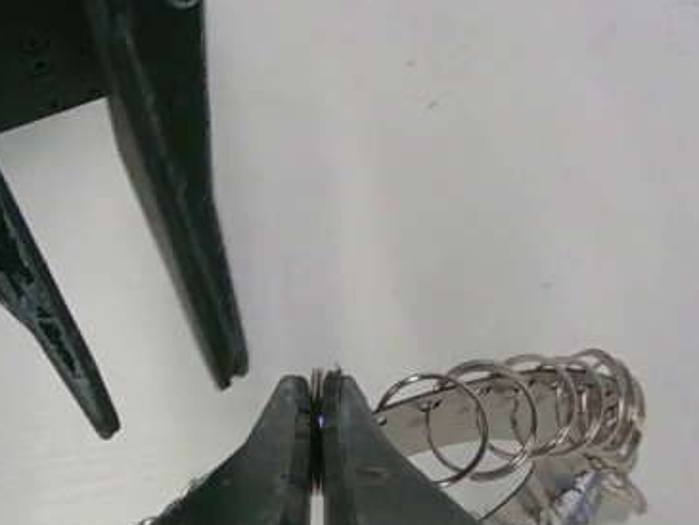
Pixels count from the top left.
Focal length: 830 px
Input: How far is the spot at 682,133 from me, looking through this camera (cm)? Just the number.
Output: 47.8
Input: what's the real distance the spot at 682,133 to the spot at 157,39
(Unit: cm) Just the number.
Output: 40.1
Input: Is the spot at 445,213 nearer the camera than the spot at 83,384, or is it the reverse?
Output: spot at 83,384
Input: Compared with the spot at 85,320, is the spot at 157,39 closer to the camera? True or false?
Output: true
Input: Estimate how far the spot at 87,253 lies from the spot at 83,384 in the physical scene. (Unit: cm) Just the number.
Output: 31.3
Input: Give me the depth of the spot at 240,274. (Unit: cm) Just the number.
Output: 45.5
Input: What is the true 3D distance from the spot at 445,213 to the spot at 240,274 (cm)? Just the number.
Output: 11.9
